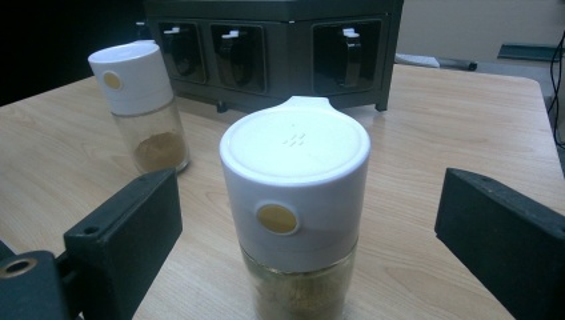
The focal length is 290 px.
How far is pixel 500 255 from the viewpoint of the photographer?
7.4cm

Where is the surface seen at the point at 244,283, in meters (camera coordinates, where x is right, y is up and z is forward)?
(-0.027, -0.089, 0.209)

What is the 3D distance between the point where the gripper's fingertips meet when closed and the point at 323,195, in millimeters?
16

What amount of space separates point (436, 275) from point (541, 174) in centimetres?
18.4

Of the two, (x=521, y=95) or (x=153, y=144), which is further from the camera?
(x=521, y=95)

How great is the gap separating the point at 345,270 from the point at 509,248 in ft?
0.241

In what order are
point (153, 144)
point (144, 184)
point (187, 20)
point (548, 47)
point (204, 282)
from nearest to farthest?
point (144, 184) < point (204, 282) < point (153, 144) < point (187, 20) < point (548, 47)

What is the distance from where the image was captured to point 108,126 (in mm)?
438

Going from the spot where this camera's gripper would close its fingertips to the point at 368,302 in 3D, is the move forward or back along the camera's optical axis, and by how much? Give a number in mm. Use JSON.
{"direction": "forward", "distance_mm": 80}

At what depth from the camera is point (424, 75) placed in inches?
20.91

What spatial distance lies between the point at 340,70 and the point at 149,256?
0.322m

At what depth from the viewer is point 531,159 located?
1.006 feet

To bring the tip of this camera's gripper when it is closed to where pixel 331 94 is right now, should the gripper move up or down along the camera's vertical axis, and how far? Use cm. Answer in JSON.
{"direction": "up", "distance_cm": 9.1}

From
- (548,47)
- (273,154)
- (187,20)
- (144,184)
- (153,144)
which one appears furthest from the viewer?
(548,47)

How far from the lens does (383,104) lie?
0.399m

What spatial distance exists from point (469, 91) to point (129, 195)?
0.529 meters

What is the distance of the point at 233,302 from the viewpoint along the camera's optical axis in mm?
198

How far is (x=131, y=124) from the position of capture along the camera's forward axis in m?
0.271

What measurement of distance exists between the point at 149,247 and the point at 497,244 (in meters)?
0.091

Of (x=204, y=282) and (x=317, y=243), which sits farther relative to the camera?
(x=204, y=282)

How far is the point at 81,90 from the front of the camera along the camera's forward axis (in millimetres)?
586

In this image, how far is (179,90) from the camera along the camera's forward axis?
494mm

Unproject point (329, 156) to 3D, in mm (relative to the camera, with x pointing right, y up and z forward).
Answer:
(17, 1, 105)

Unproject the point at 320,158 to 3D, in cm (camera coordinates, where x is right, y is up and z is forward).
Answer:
(1.4, 0.1, 10.5)

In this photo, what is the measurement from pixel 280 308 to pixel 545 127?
0.409m

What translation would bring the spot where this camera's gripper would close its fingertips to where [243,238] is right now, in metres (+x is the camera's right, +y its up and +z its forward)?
(-0.025, -0.027, 0.012)

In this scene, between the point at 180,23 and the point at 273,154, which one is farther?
the point at 180,23
